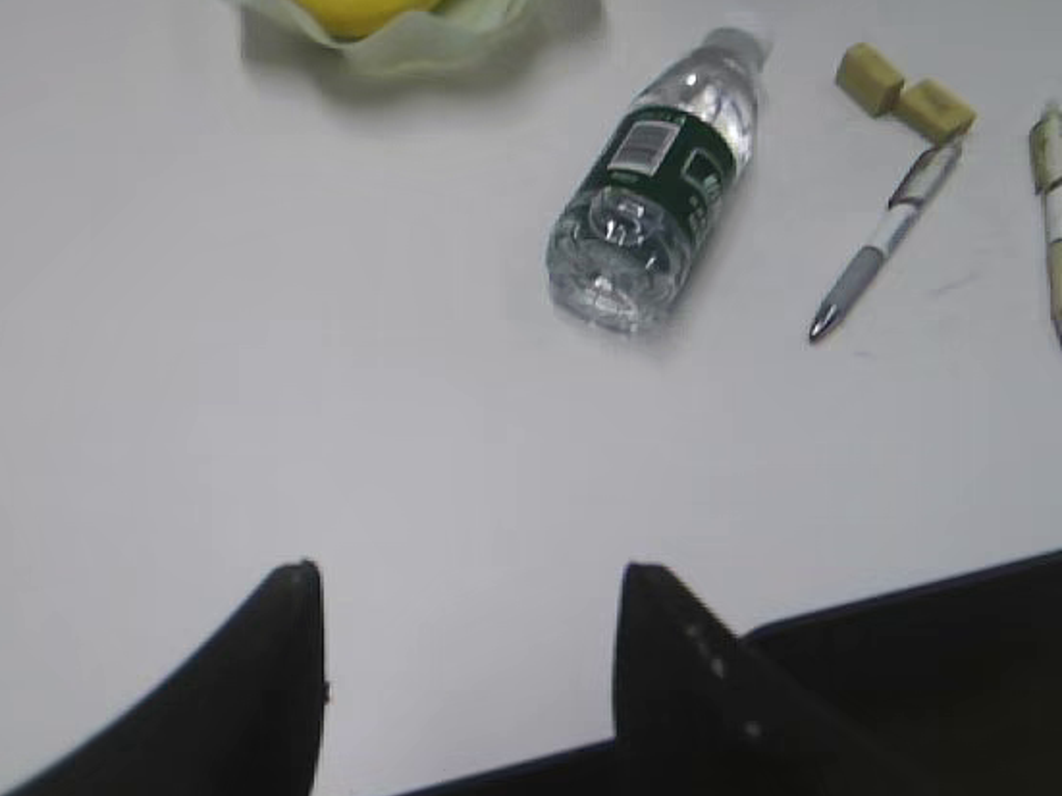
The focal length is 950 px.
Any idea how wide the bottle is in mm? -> 57 millimeters
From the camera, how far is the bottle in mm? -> 379 millimeters
